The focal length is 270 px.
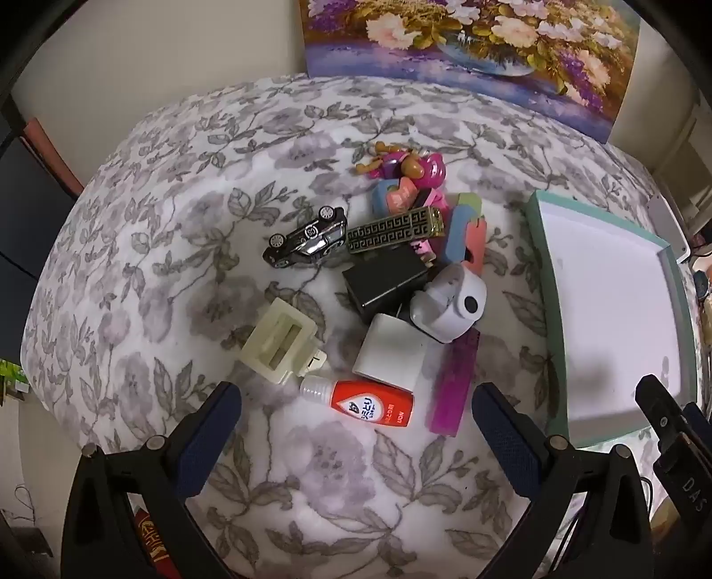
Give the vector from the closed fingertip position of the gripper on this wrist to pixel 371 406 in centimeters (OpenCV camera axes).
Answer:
(1.1, 2.8, 3.3)

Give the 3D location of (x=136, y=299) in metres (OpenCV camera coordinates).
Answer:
(-0.234, -0.006, 0.225)

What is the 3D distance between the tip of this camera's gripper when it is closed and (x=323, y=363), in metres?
0.068

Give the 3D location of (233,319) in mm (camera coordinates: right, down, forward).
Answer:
(-101, 11, 211)

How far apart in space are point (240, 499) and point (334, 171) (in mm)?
315

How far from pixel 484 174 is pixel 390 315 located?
0.200 metres

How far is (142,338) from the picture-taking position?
0.686 ft

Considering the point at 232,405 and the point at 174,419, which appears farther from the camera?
the point at 174,419

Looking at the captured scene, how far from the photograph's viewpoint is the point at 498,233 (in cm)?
22.5

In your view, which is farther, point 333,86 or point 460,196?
point 333,86

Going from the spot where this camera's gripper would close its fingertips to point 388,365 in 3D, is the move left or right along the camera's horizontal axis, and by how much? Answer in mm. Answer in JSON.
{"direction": "right", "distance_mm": 21}

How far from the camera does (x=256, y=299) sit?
0.215 meters

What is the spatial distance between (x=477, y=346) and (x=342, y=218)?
0.140 m

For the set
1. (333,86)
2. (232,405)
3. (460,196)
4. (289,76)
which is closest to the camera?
(232,405)

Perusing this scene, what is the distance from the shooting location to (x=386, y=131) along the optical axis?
0.922 feet

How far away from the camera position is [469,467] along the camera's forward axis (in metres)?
0.160

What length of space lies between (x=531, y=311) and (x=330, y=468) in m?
0.201

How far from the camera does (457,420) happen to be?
0.537 feet

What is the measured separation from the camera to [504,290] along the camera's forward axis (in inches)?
8.09

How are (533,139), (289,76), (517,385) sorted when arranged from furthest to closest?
(289,76) → (533,139) → (517,385)

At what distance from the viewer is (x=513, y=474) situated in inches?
2.51

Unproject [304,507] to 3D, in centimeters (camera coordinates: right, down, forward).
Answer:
(-3.7, 14.5, 15.6)

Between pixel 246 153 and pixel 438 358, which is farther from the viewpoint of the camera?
pixel 246 153

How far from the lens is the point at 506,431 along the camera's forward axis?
0.073 meters

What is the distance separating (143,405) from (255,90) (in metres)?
0.529

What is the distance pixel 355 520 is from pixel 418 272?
0.179m

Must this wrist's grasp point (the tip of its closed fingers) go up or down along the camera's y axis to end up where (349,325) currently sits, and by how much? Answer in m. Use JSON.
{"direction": "up", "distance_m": 0.020}
